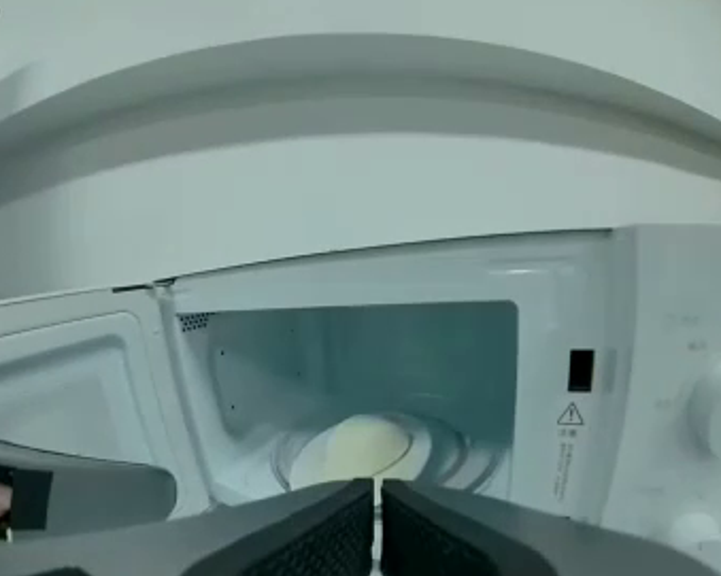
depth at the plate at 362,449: 0.27 m.
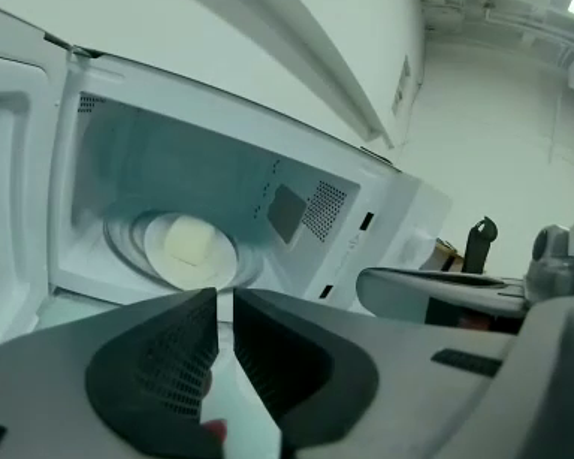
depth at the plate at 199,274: 0.26 m.
